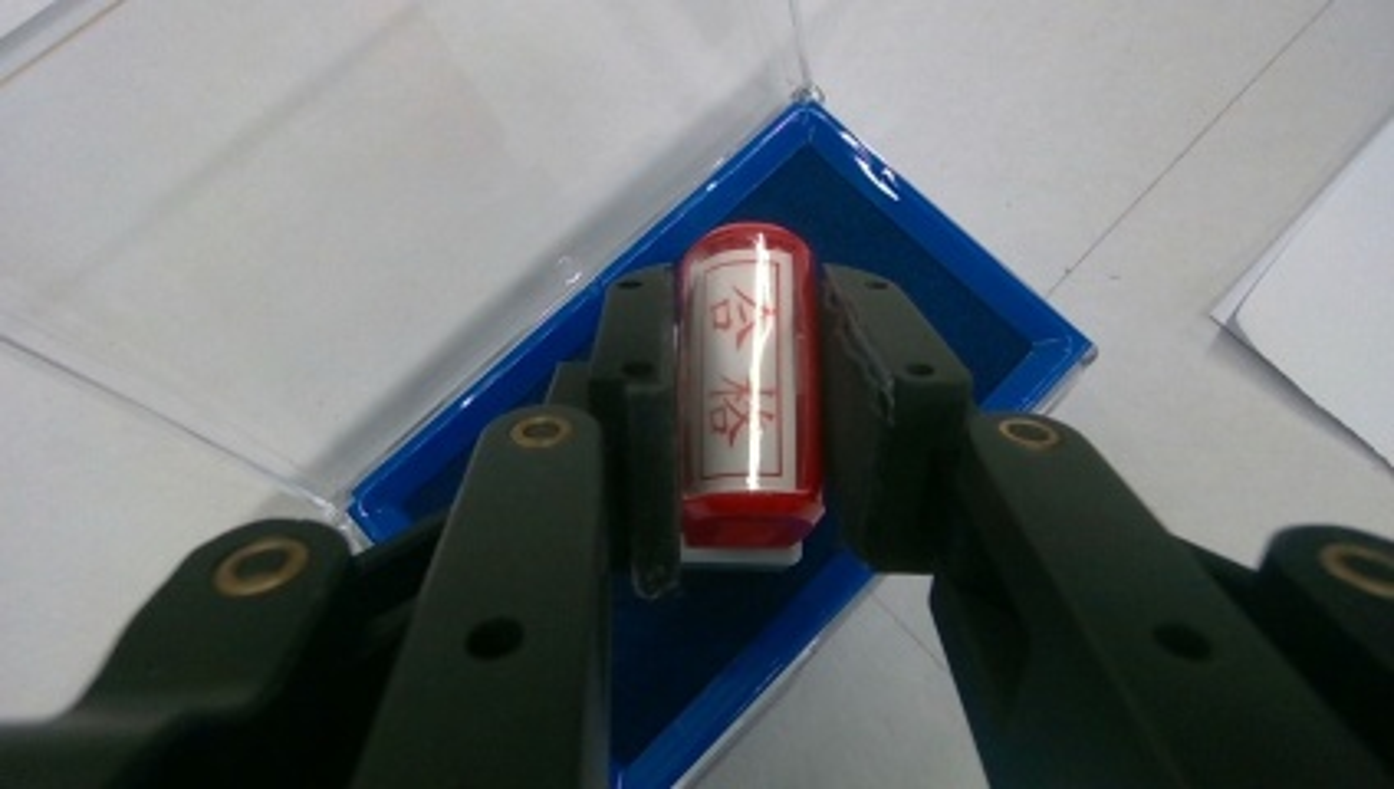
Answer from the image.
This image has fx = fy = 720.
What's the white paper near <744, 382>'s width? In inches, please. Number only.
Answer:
0.6
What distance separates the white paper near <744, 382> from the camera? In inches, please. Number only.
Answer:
4.3
